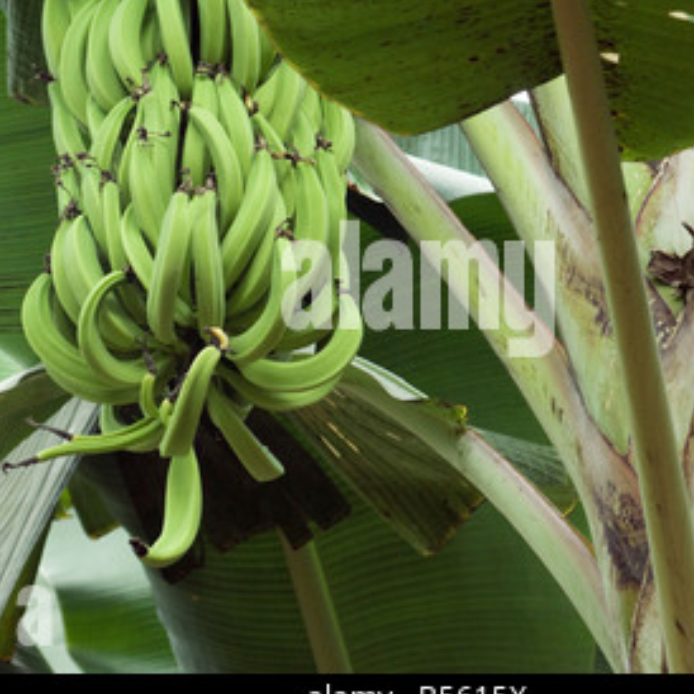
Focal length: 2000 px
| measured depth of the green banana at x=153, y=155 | 1.95 m |
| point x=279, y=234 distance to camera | 1.95 m |
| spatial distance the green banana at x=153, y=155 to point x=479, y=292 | 0.47 m |
